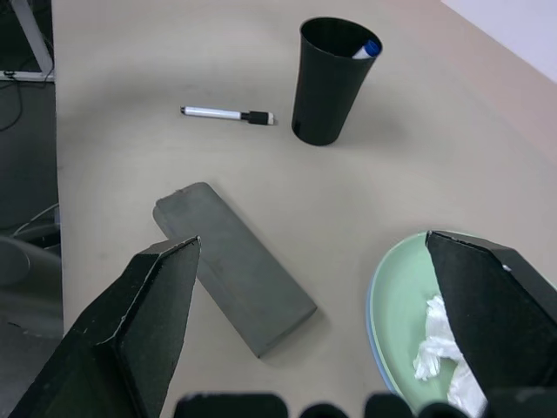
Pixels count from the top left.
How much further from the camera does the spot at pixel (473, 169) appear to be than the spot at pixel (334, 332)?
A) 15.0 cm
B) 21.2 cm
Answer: A)
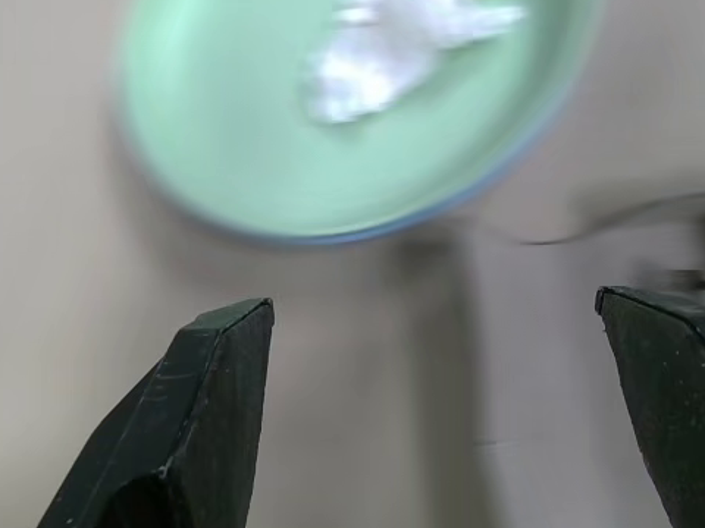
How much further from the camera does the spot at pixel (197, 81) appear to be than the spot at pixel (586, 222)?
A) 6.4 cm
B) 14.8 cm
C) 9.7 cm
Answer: A)
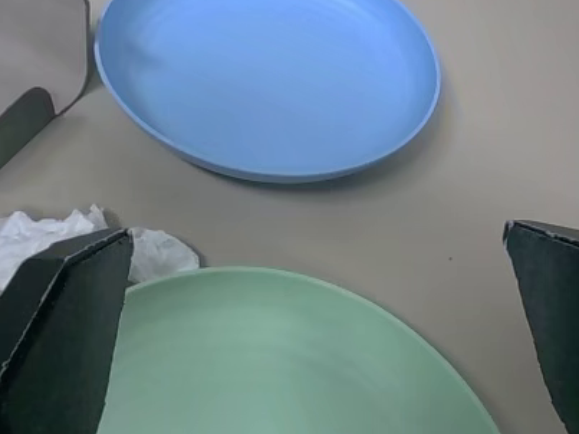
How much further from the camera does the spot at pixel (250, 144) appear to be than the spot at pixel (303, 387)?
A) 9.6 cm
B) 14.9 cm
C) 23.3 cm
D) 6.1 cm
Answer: D)
